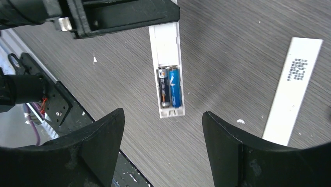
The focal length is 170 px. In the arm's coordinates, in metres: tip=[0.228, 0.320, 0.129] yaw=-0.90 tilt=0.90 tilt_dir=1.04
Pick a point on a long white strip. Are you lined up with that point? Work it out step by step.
Long white strip: pixel (294, 87)
Spot straight below the gripper: (179, 107)
Error right in the picture ≈ 0.121 m
Error up in the picture ≈ 0.022 m
Picture right, in the arm's axes = (cos(yaw), sin(yaw)) = (cos(-0.90), sin(-0.90)) = (0.622, -0.783)
Picture up, in the arm's axes = (-sin(yaw), cos(yaw)) = (0.783, 0.622)
Move = error right * picture right + error up * picture up = 0.121 * (0.622, -0.783) + 0.022 * (0.783, 0.622) = (0.092, -0.081) m
Goal = tip + move = (0.228, 0.320) + (0.092, -0.081) = (0.320, 0.239) m
Length of the move = sqrt(0.092^2 + (-0.081)^2) = 0.123 m
Lined up (within 0.02 m)? 0.123 >= 0.02, so no
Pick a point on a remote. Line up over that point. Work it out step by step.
Remote: pixel (165, 43)
Spot straight below the gripper: (179, 107)
Error right in the picture ≈ -0.006 m
Error up in the picture ≈ 0.065 m
Picture right, in the arm's axes = (cos(yaw), sin(yaw)) = (cos(-0.90), sin(-0.90)) = (0.622, -0.783)
Picture up, in the arm's axes = (-sin(yaw), cos(yaw)) = (0.783, 0.622)
Move = error right * picture right + error up * picture up = -0.006 * (0.622, -0.783) + 0.065 * (0.783, 0.622) = (0.047, 0.045) m
Goal = tip + move = (0.228, 0.320) + (0.047, 0.045) = (0.275, 0.365) m
Length of the move = sqrt(0.047^2 + 0.045^2) = 0.065 m
Lined up already (within 0.02 m)? 0.065 >= 0.02, so no
